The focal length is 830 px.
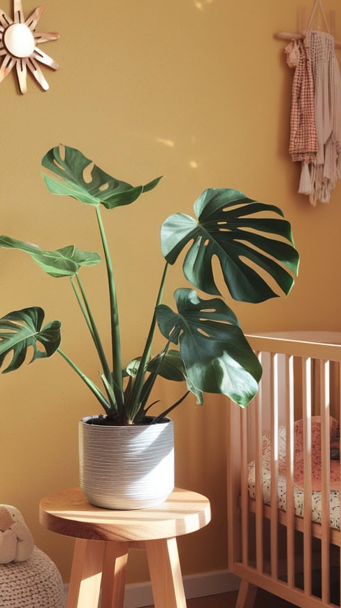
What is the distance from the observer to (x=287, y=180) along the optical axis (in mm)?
2793

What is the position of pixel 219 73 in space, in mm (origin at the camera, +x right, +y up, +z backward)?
(153, 715, -2666)

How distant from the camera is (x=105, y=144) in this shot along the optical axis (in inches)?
97.8

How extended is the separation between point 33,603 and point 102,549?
0.29 metres

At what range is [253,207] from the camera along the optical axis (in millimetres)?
1833

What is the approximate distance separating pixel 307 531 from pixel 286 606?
55cm

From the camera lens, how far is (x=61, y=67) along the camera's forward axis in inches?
95.1

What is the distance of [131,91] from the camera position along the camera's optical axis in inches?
99.3

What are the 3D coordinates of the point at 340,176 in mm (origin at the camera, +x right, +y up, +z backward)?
(561, 418, -2804)

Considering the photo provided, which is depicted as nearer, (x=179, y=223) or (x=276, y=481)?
(x=179, y=223)

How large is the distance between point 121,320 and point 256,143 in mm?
737

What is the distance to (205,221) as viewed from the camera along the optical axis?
1828 mm

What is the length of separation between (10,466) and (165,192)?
3.11ft

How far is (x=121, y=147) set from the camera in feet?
8.23

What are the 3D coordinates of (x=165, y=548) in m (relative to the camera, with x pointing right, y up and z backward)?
(-0.01, -0.56, -1.88)

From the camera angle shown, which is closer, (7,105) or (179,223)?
(179,223)

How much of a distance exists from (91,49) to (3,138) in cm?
38

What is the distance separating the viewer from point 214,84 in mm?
2660

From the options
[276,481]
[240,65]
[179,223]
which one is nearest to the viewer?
[179,223]

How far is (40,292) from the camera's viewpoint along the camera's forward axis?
2.40 metres

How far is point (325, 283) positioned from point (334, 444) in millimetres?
651

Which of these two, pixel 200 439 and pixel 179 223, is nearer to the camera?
pixel 179 223

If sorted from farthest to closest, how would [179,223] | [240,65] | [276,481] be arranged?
1. [240,65]
2. [276,481]
3. [179,223]
